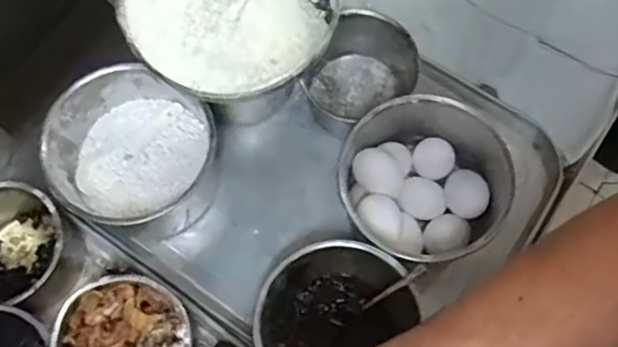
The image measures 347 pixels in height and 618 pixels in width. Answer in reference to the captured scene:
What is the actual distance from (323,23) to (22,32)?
429 mm

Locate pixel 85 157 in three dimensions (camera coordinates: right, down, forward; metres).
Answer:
(-0.226, -0.017, 0.608)

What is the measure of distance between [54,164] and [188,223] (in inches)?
5.72

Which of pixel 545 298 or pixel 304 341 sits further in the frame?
pixel 304 341

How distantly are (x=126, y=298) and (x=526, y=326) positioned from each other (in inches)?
13.08

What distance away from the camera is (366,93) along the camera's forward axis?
0.69 meters

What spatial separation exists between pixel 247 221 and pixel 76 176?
17.7 cm

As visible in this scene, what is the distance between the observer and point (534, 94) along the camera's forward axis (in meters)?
0.69

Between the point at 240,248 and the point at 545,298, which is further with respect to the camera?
the point at 240,248

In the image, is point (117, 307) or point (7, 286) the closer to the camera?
point (117, 307)

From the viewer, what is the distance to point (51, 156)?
553 millimetres

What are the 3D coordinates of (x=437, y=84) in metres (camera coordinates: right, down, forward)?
(0.146, -0.101, 0.681)

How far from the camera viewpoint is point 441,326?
399 mm

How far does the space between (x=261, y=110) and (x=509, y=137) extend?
0.910 ft

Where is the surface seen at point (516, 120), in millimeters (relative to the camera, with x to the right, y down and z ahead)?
(231, -59, 664)

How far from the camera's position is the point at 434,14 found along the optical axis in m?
0.72

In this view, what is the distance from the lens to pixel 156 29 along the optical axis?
0.57 m

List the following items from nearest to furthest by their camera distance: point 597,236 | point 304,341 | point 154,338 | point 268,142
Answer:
point 597,236 < point 154,338 < point 304,341 < point 268,142

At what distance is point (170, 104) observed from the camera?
24.27 inches

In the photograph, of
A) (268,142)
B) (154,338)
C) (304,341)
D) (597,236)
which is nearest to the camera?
(597,236)

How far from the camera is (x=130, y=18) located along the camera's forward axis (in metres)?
0.56

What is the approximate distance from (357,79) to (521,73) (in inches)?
7.55

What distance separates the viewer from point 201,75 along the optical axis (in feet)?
1.82
